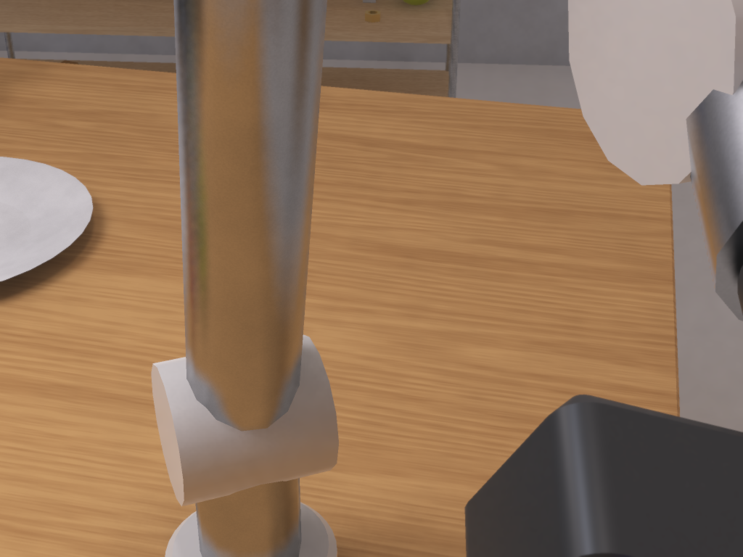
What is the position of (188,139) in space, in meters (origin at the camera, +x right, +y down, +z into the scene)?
(-0.062, -0.047, 0.378)

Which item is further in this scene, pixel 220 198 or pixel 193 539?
pixel 193 539

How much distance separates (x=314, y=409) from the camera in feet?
1.578

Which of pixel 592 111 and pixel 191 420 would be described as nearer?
pixel 592 111

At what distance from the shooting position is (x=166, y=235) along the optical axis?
2.896 feet

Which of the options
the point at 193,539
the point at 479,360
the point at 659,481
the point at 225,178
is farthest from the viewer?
the point at 479,360

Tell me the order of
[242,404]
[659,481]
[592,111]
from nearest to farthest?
[659,481] → [592,111] → [242,404]

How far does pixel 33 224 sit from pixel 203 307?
0.505 metres

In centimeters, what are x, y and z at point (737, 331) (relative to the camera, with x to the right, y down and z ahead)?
(67.9, 9.9, 206.6)

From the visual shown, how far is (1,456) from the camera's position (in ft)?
2.139

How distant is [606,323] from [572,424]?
65.7 cm

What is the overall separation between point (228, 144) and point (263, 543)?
8.63 inches

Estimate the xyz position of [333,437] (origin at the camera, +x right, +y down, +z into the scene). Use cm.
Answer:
(-1.7, 6.9, 48.6)

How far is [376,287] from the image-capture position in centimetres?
81.8

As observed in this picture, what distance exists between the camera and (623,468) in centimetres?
13.4

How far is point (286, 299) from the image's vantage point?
428 mm

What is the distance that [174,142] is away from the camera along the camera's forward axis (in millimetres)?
1035

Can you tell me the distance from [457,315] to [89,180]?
1.217 ft

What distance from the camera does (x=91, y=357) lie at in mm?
739

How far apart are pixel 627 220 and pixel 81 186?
1.469 feet

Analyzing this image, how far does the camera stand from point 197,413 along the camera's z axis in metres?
0.467

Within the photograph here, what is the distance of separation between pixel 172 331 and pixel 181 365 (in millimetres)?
288
